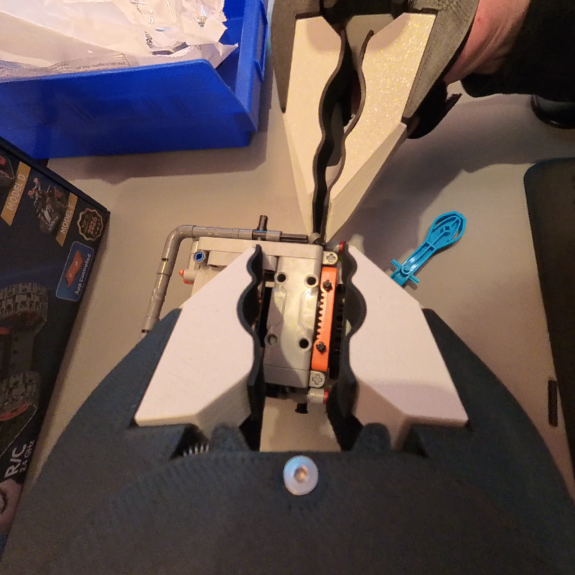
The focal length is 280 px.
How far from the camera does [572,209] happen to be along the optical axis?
0.209 m

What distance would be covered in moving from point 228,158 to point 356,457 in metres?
0.307

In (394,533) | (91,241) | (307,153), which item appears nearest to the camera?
(394,533)

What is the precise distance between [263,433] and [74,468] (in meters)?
0.195

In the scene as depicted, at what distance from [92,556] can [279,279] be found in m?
0.119

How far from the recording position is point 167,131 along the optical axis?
27.6cm

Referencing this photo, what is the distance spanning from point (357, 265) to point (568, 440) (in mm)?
223

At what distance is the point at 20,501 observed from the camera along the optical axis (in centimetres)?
25.7

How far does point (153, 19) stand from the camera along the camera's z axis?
0.719 feet

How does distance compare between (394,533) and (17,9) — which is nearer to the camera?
(394,533)

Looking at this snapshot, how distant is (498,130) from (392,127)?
21.9cm

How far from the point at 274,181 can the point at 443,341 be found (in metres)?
0.246

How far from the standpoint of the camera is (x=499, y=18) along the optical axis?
0.454ft

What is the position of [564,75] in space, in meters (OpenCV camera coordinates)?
(0.181, -0.139, 0.169)

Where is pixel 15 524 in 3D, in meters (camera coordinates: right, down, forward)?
(-0.221, 0.192, 0.254)

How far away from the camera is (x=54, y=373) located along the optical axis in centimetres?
27.0

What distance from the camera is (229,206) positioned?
0.285 meters

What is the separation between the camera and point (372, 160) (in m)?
0.127

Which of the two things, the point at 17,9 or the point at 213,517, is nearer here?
the point at 213,517

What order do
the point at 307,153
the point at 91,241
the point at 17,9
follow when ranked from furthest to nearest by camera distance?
the point at 91,241 → the point at 17,9 → the point at 307,153

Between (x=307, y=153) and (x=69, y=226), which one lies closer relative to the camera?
(x=307, y=153)

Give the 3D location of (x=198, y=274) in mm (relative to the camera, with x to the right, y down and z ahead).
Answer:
(-50, -8, 164)

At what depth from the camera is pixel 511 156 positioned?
0.805 feet
